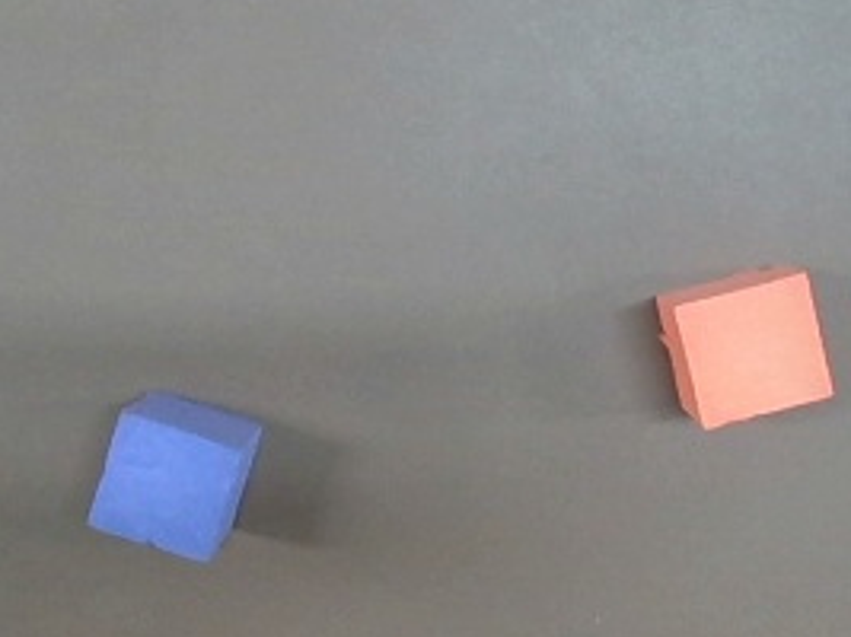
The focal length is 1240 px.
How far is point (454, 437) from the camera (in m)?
0.63
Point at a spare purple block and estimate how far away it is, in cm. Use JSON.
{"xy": [173, 476], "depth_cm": 57.4}
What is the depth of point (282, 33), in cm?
59.9
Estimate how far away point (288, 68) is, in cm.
60.2
